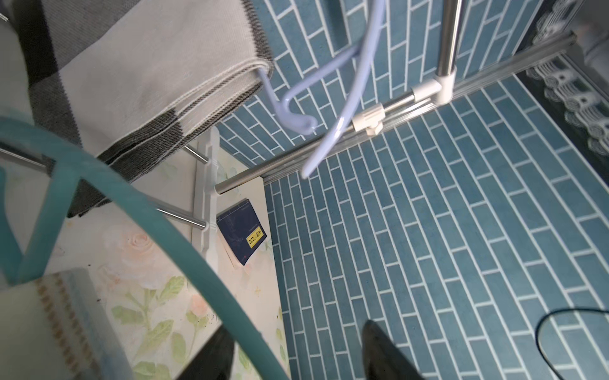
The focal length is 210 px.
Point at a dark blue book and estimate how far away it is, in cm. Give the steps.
Position in the image: (239, 226)
Endpoints: (230, 208), (254, 250)
Apparent size = √((254 - 230)² + (250 - 208)²) = 48 px
Real size ≈ 13.2 cm
Depth = focal length × real size / apparent size = 210 × 13.2 / 48 = 57.8 cm
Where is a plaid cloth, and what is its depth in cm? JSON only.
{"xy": [140, 70], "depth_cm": 15.8}
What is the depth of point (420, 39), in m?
0.484
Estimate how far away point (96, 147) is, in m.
0.177
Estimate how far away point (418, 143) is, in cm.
64.4
